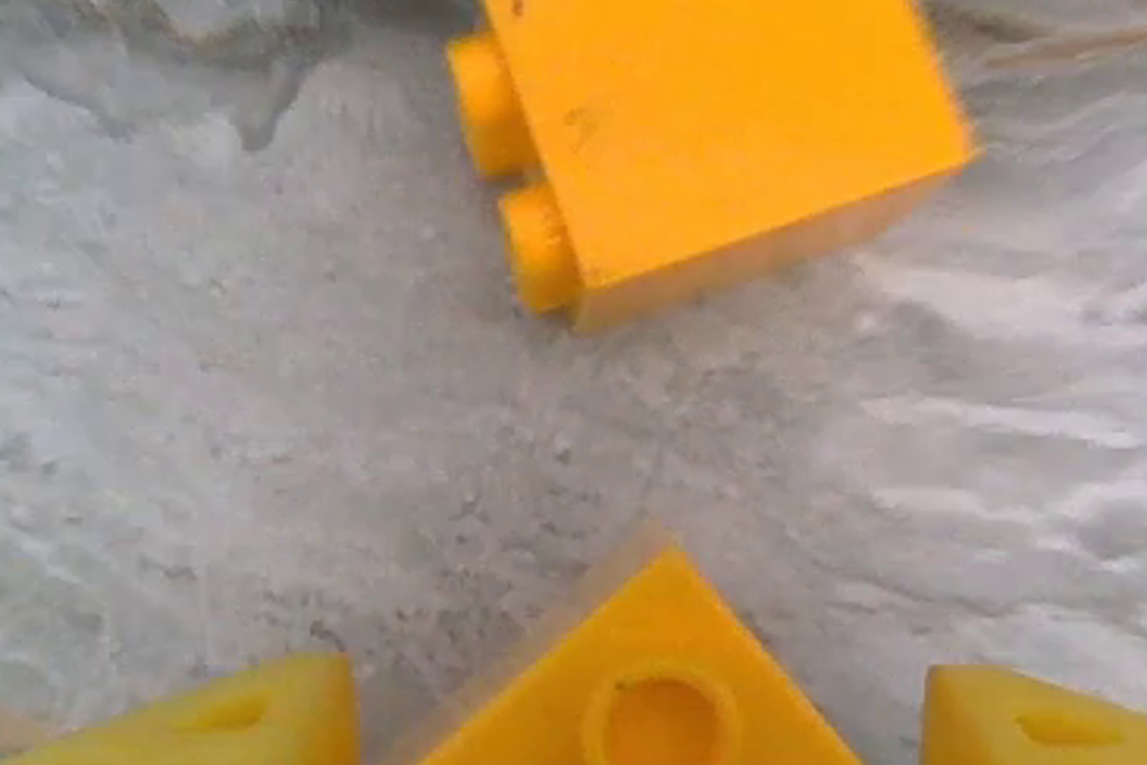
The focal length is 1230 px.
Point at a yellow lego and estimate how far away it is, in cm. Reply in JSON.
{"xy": [712, 86], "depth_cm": 11.3}
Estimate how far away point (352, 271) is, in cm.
13.9
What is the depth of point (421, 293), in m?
0.139
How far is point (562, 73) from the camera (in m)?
0.112
